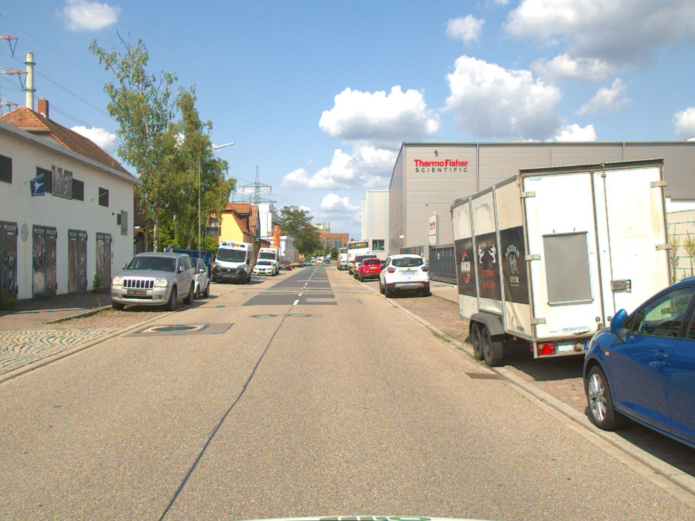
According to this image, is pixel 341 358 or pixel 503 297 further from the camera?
pixel 341 358

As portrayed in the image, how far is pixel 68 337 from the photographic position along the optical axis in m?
14.1

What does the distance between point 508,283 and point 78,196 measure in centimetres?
1842

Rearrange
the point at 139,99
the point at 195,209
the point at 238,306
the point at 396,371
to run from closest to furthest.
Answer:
the point at 396,371 < the point at 238,306 < the point at 139,99 < the point at 195,209

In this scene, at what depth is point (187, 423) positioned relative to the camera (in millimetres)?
6804

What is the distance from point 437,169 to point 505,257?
4926 centimetres

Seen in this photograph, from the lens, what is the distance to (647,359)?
19.0 feet

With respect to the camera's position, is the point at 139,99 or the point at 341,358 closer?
the point at 341,358

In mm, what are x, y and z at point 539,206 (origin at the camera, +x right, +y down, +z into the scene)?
(2517, -669, 9226)

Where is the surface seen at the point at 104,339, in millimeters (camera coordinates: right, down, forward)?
(-5002, 1544, 14384)

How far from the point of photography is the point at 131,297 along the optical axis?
2081 cm

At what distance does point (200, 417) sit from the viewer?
6997 millimetres

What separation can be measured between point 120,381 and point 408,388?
3.86 m

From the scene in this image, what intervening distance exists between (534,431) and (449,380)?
271cm

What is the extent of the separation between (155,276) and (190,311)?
5.13 ft

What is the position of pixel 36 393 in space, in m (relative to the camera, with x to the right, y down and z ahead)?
(-3.87, 1.57, 8.67)

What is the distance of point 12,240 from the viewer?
19071 mm

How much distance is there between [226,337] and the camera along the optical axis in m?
14.1

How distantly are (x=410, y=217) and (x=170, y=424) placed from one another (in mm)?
52890

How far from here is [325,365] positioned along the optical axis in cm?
1041

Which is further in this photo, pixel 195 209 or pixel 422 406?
pixel 195 209

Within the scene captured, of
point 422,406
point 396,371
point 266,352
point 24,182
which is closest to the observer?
point 422,406

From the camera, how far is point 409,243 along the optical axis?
58.9 meters
